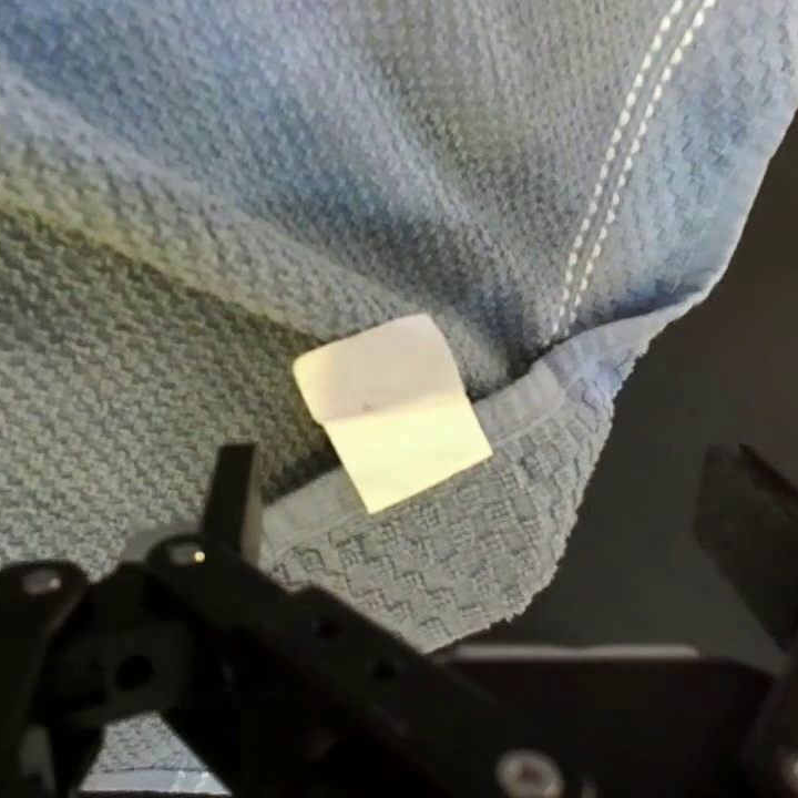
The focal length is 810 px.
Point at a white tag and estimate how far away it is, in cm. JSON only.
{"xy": [380, 384], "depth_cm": 20.3}
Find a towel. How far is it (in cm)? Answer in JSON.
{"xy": [11, 220], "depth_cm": 16.0}
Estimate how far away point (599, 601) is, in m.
0.357
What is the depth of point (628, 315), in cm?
25.4
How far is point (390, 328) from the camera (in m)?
0.204
